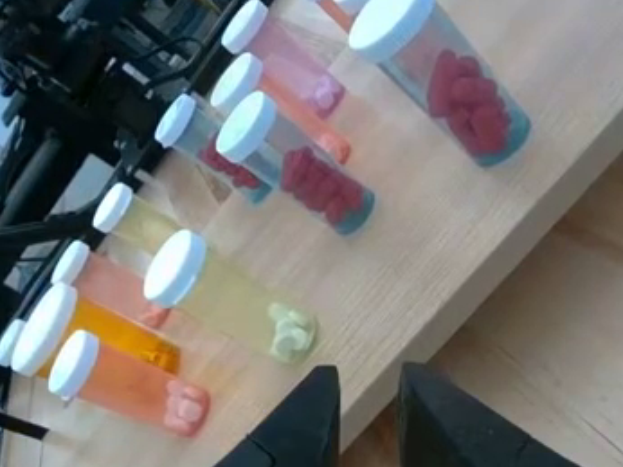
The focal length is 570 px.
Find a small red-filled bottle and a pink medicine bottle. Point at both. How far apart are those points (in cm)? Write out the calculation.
Small red-filled bottle: pixel (99, 375), depth: about 23.3 cm
Pink medicine bottle: pixel (243, 78), depth: about 23.1 cm
Difference in the image plane: about 13.5 cm
Depth difference = 23.3 - 23.1 = 0.2 cm
Distance = sqrt(difference in the image plane^2 + depth difference^2) = sqrt(13.5^2 + 0.2^2) = 13.5 cm
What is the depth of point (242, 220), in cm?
33.0
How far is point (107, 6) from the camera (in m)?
0.98
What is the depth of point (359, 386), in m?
0.20
